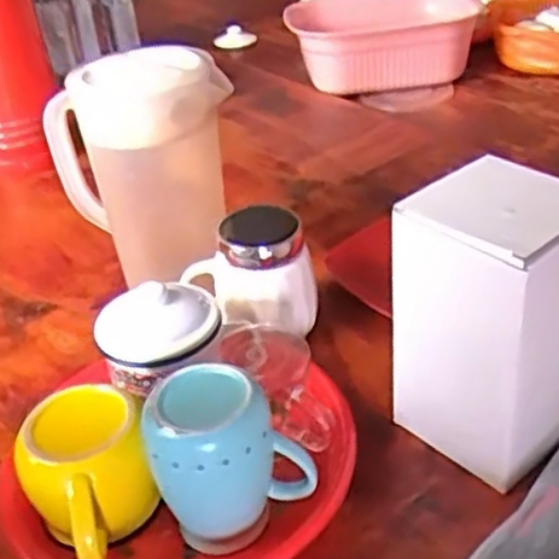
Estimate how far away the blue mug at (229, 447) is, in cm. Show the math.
Endpoints: (153, 388), (261, 533)
True size ≈ 12.0 cm
Size in pixels = √((261 - 153)² + (533 - 388)²) = 181 px
Focal length ≈ 790 px
Distance = focal length × true size / size in pixels = 790 × 12.0 / 181 = 52.4 cm
